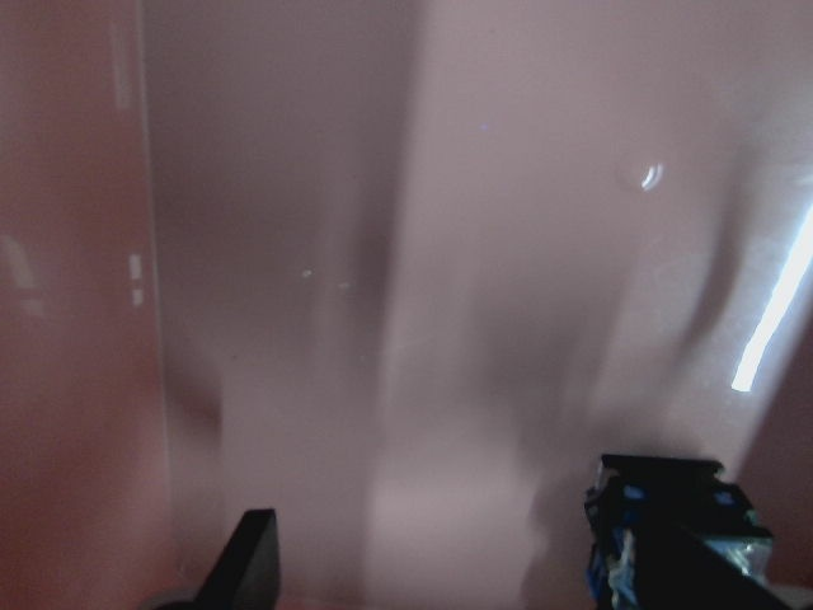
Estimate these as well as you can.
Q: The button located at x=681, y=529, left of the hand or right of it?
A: right
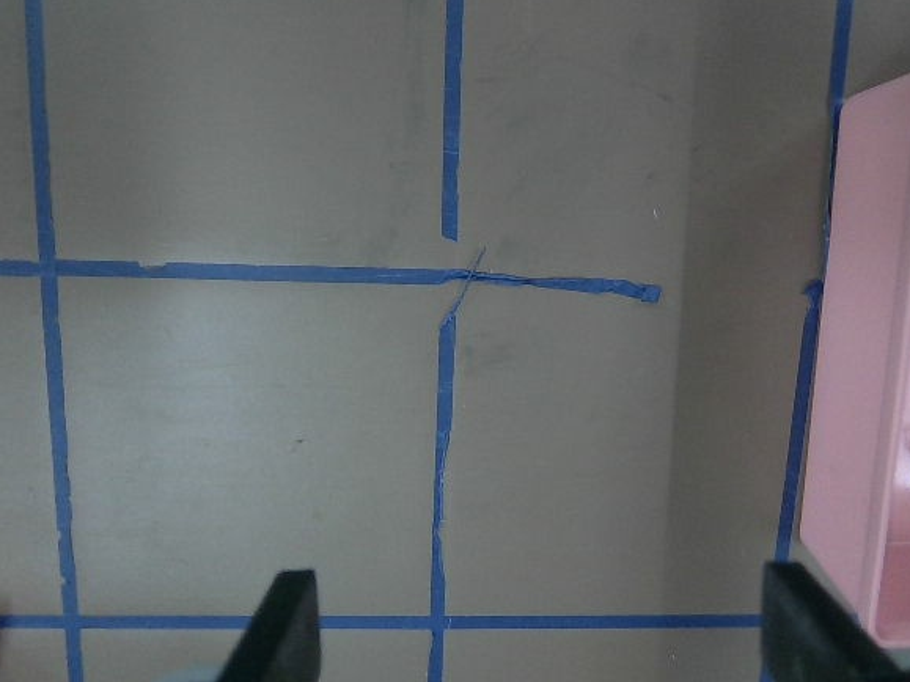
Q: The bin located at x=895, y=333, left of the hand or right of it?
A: right
